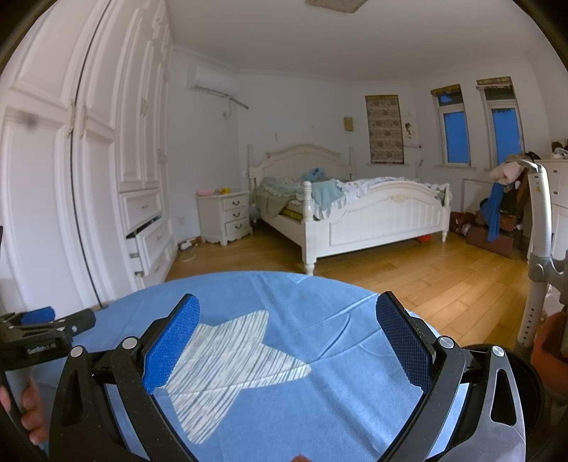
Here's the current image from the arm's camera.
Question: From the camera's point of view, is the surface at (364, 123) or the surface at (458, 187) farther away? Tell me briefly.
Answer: The surface at (364, 123) lies farther out.

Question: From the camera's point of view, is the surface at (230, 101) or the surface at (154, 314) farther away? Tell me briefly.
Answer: The surface at (230, 101) lies farther out.

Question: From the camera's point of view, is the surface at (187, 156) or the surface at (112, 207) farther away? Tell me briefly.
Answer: The surface at (187, 156) lies farther out.

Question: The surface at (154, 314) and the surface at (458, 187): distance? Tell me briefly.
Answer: About 3.86 meters apart.

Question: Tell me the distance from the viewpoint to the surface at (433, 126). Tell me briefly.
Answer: About 2.85 meters from the camera.

